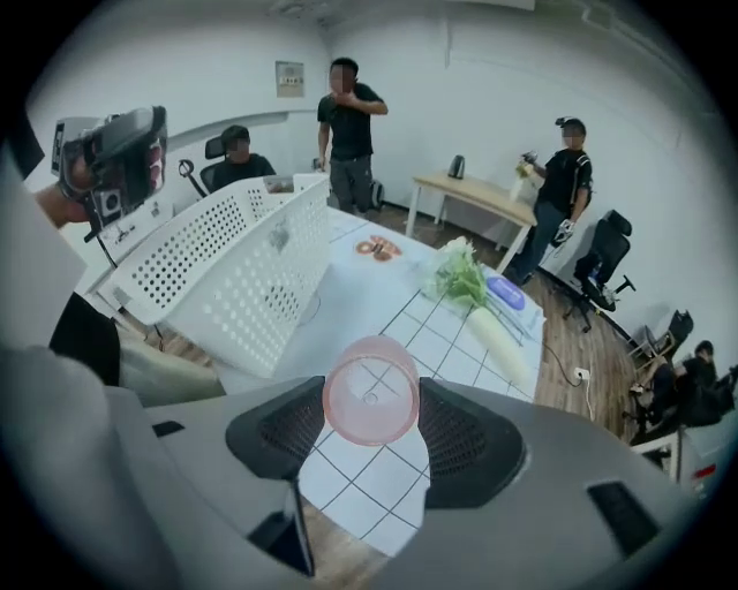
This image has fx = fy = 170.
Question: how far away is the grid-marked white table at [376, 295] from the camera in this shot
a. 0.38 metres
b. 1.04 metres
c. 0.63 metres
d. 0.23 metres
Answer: a. 0.38 metres

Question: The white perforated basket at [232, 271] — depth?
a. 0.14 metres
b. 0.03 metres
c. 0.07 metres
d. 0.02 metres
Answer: a. 0.14 metres

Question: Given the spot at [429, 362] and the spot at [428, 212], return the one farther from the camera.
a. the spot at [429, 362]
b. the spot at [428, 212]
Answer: b. the spot at [428, 212]

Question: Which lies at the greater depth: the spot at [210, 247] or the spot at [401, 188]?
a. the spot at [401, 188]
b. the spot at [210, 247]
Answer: a. the spot at [401, 188]

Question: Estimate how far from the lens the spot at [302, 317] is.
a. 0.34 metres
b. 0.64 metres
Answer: a. 0.34 metres

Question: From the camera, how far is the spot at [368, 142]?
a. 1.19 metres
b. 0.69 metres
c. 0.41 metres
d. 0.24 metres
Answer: a. 1.19 metres

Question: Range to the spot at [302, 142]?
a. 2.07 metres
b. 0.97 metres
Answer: a. 2.07 metres

